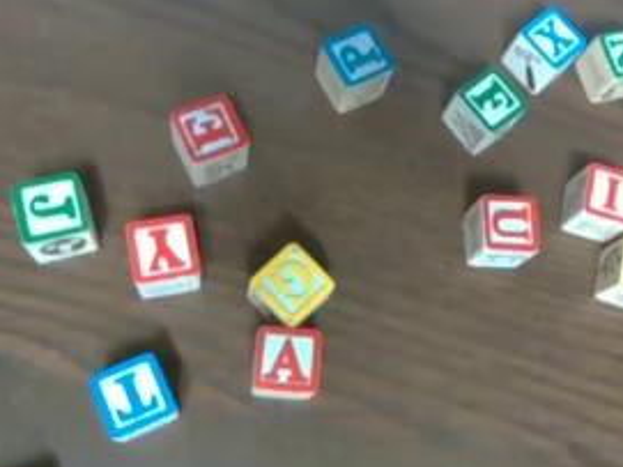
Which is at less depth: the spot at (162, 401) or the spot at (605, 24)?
The spot at (162, 401).
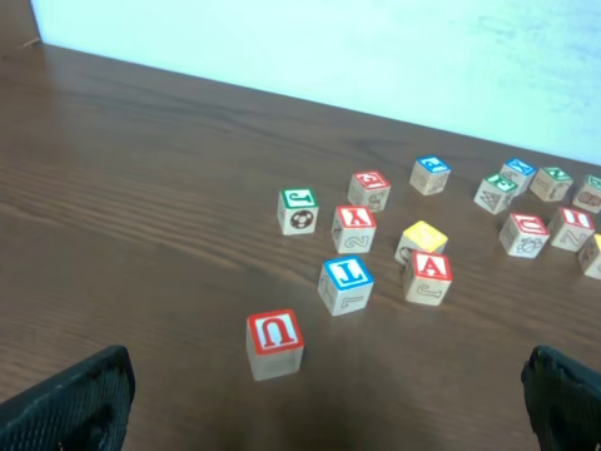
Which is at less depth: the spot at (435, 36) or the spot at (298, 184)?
The spot at (298, 184).
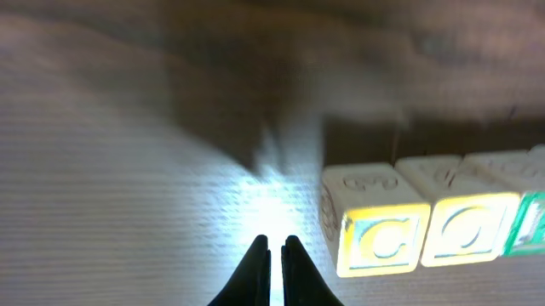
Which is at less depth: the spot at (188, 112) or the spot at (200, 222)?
The spot at (188, 112).
